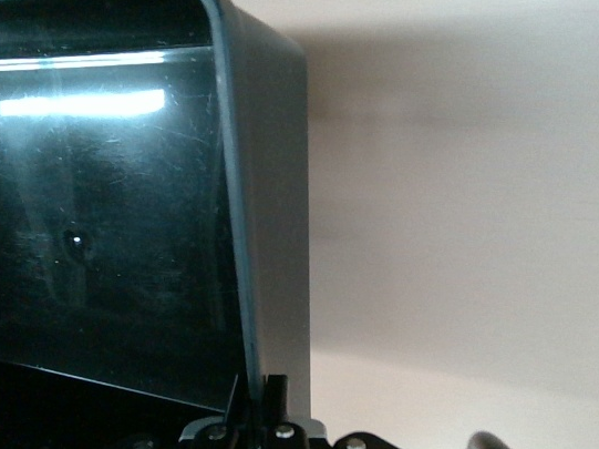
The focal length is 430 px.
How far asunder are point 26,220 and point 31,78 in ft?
0.322

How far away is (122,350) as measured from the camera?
306mm

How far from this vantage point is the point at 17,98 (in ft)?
0.860

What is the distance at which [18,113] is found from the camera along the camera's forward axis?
26.6 cm

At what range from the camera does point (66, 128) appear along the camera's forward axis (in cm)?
26.0

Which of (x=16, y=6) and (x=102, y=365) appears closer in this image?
(x=16, y=6)

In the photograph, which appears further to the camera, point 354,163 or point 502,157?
point 354,163

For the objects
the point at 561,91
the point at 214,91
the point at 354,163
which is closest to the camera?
the point at 214,91

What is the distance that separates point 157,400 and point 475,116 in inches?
11.21

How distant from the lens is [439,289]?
0.331 meters

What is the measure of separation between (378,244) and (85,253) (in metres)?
0.212

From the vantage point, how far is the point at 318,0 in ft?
0.914

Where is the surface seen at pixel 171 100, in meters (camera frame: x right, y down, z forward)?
(-0.070, -0.068, 0.235)

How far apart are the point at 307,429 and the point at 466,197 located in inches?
8.64

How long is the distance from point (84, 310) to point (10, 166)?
0.111 m

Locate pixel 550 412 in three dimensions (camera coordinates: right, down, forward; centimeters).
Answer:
(20.5, 15.3, 34.4)

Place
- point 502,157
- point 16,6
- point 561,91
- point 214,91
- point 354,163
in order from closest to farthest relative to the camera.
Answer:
1. point 16,6
2. point 214,91
3. point 561,91
4. point 502,157
5. point 354,163

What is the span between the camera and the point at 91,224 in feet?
0.918

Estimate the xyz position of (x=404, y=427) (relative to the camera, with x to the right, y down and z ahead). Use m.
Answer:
(0.100, 0.192, 0.399)

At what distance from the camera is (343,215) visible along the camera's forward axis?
33.1 cm

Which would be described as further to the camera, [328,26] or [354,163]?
[354,163]

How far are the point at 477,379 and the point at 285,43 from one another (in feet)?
1.027

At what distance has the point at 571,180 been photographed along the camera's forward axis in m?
0.272
